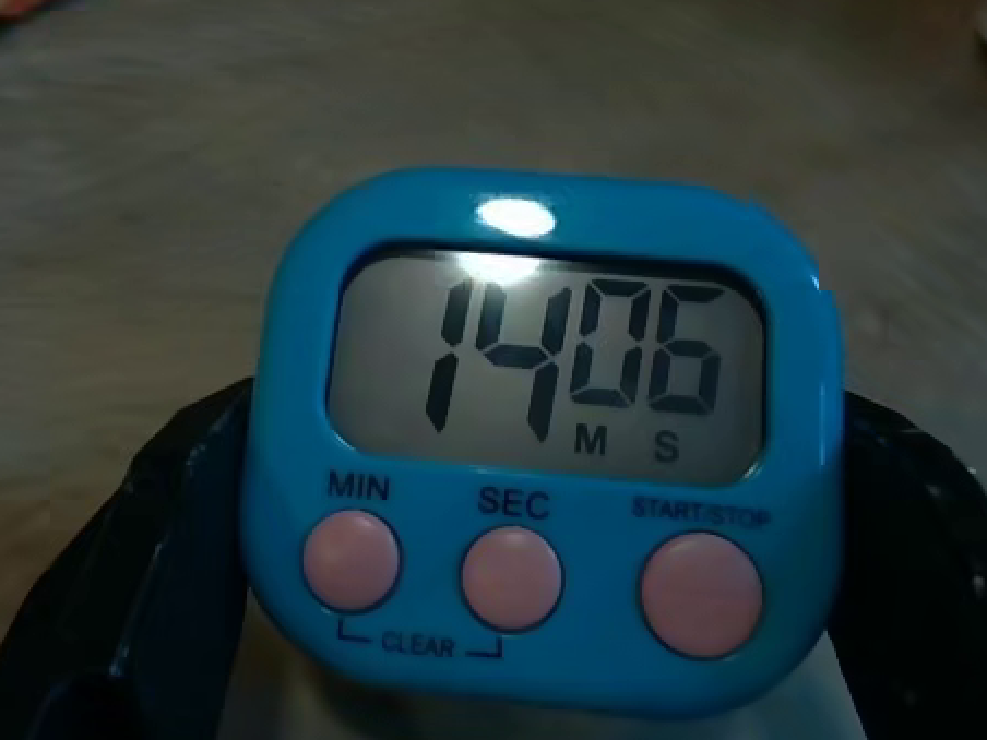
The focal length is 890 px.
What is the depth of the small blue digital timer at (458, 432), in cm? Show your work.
Physical size ≈ 6.0 cm
Edge pixels: (251, 416), (839, 463)
Size in pixels = √((839 - 251)² + (463 - 416)²) = 590 px
Distance = focal length · physical size / size in pixels = 890 · 6.0 / 590 = 9.1 cm
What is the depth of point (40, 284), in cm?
17.0
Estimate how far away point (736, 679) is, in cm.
8.4
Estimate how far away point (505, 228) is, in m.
0.10
